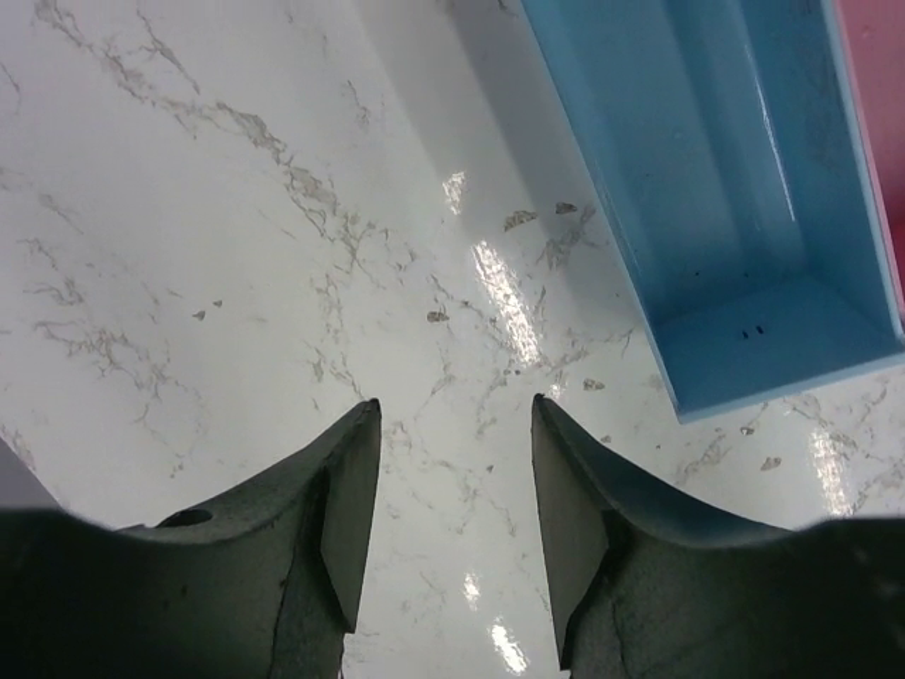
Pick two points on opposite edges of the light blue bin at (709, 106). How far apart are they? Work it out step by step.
Real size ≈ 9.8 cm
Opposite edges: (605, 211), (859, 139)
Apparent size = √((859 − 605)² + (211 − 139)²) = 264 px
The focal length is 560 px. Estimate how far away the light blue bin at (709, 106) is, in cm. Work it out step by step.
Distance from the camera = focal length × real size ÷ apparent size = 560 × 9.8 ÷ 264 = 20.8 cm
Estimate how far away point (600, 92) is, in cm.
22.3
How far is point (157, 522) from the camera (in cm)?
35.6
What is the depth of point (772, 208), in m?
0.232
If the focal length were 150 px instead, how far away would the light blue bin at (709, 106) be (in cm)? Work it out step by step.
Distance from the camera = focal length × real size ÷ apparent size = 150 × 9.8 ÷ 264 = 5.6 cm
